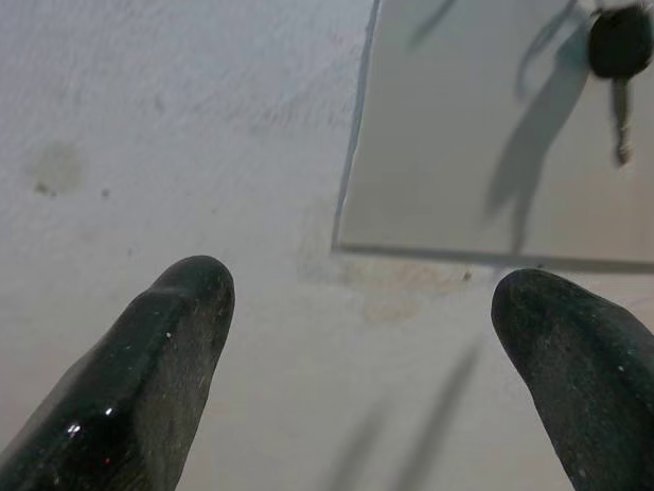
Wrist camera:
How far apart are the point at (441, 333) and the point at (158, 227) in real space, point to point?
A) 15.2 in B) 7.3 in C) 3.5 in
B
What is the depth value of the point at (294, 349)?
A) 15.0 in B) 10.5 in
B
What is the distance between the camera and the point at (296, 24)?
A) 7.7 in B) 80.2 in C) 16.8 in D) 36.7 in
A
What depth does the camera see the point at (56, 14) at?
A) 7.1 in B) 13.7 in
A
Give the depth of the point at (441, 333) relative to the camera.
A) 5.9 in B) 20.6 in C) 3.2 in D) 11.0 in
D
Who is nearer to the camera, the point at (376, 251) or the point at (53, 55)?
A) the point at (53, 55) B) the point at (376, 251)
A
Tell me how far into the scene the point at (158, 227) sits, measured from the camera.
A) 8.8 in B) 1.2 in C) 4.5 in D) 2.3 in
A
